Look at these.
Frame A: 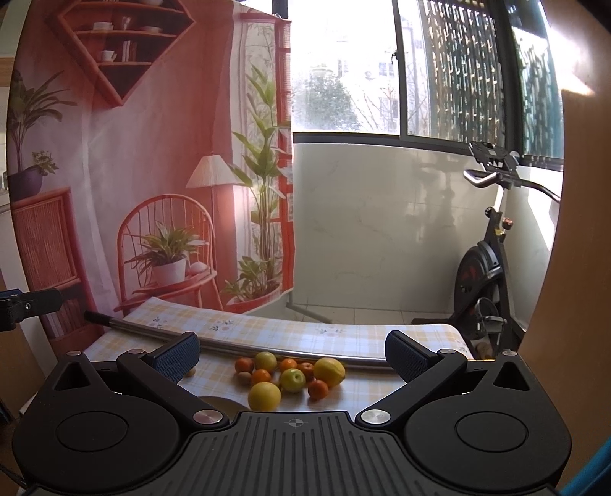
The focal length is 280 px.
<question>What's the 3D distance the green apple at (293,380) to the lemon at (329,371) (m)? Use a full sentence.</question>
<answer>Measured point to point, the green apple at (293,380) and the lemon at (329,371) are 0.07 meters apart.</answer>
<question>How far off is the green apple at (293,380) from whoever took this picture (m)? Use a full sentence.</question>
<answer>In camera coordinates, the green apple at (293,380) has a depth of 0.49 meters.</answer>
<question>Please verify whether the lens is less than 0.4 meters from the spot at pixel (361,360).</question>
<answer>No.</answer>
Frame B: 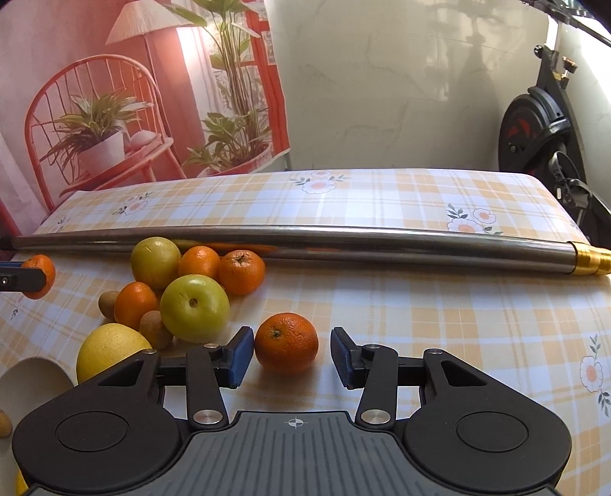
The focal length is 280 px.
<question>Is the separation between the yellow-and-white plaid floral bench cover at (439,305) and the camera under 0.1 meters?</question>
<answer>No.</answer>
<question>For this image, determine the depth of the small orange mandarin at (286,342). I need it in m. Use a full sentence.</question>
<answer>Measured from the camera, the small orange mandarin at (286,342) is 0.15 meters away.</answer>
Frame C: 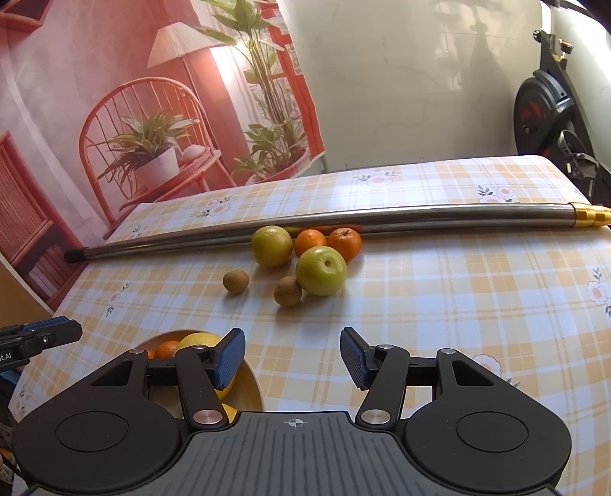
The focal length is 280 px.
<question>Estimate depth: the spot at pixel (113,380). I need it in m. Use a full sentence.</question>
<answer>From the lens, the spot at pixel (113,380) is about 0.07 meters away.</answer>
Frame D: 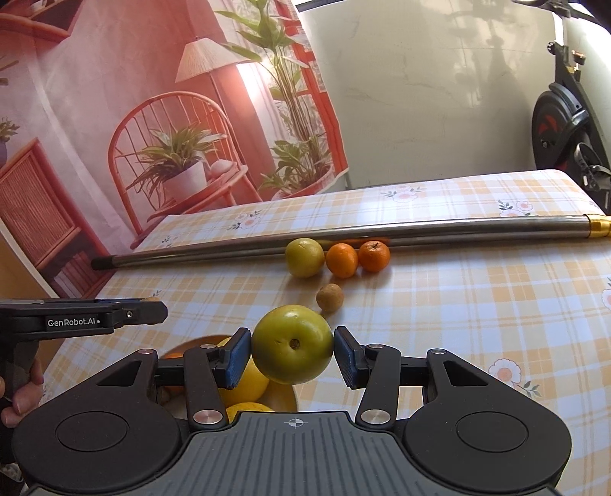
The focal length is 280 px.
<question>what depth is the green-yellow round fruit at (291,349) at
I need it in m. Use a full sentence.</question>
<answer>In this image, the depth of the green-yellow round fruit at (291,349) is roughly 0.12 meters.</answer>
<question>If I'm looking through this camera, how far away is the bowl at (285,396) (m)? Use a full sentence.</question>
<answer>In camera coordinates, the bowl at (285,396) has a depth of 0.21 meters.</answer>
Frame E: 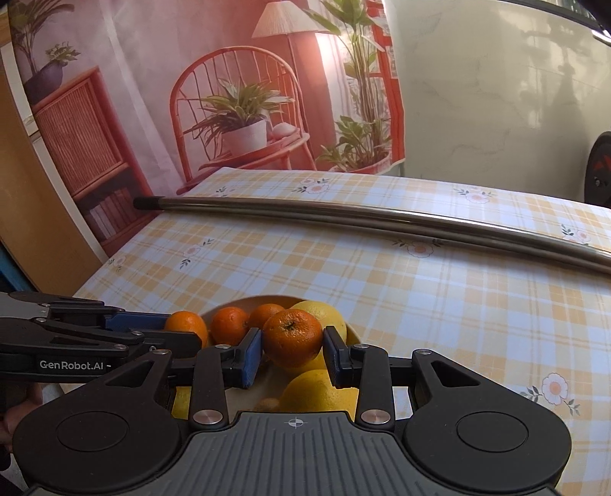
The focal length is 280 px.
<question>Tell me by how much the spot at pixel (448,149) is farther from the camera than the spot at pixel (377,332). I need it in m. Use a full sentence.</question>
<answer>The difference in camera distance, the spot at pixel (448,149) minus the spot at pixel (377,332), is 0.90 meters.</answer>
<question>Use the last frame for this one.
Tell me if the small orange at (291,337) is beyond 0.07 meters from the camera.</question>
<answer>Yes.</answer>
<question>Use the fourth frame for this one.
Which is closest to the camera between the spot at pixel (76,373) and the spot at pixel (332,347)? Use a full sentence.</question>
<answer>Comparing how far the spot at pixel (76,373) and the spot at pixel (332,347) are from the camera, the nearer is the spot at pixel (332,347).</answer>
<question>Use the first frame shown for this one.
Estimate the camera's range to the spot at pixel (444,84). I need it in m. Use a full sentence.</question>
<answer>By my estimate, the spot at pixel (444,84) is 1.34 meters from the camera.</answer>
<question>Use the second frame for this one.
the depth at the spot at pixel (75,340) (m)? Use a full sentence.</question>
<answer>The camera sees the spot at pixel (75,340) at a depth of 0.21 meters.</answer>
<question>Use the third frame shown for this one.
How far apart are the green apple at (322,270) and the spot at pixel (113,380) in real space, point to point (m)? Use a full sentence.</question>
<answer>The direct distance between the green apple at (322,270) and the spot at pixel (113,380) works out to 0.20 meters.</answer>
